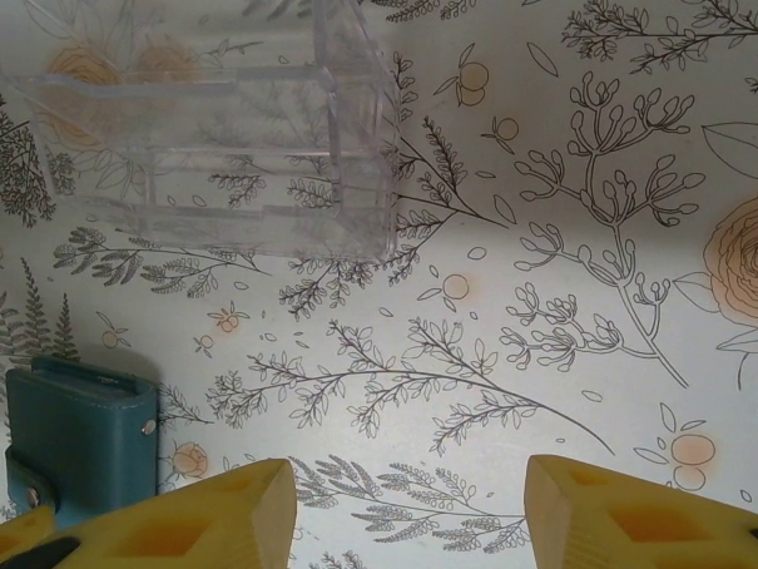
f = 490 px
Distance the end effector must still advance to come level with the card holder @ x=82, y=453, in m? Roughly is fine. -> 0.09 m forward.
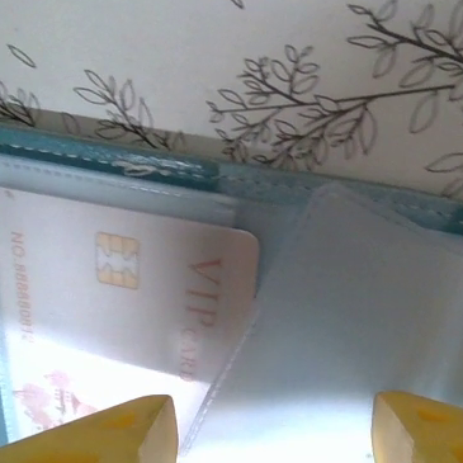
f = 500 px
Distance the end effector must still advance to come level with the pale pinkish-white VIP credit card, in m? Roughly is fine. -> 0.02 m forward.
